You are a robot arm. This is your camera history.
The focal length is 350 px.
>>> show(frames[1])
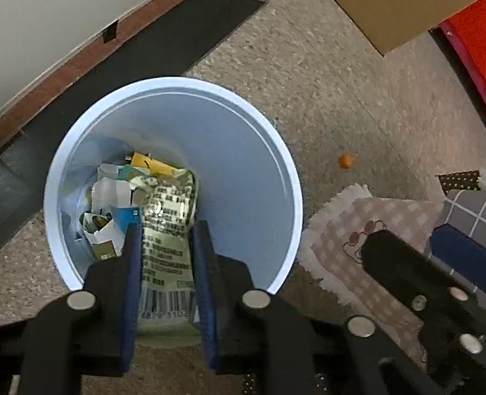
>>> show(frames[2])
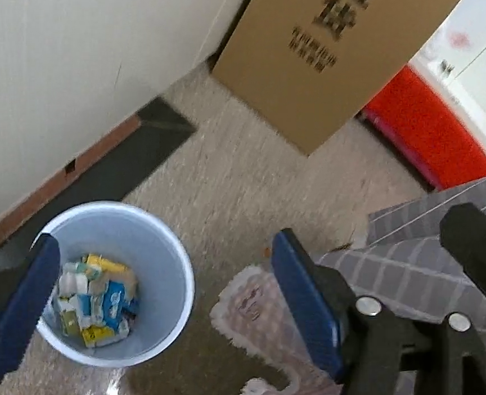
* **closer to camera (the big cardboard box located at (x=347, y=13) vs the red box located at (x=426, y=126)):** the big cardboard box
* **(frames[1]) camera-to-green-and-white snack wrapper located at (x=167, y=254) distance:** 120 mm
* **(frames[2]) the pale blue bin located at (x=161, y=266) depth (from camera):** 566 mm
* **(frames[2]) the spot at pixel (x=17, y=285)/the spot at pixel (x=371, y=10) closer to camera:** the spot at pixel (x=17, y=285)
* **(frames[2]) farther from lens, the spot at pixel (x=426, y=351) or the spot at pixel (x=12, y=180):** the spot at pixel (x=12, y=180)
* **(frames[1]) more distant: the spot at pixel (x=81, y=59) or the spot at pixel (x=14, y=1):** the spot at pixel (x=81, y=59)
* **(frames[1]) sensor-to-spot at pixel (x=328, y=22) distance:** 793 mm
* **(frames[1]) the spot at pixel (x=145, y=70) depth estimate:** 560 mm
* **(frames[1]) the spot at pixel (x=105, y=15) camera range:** 423 mm
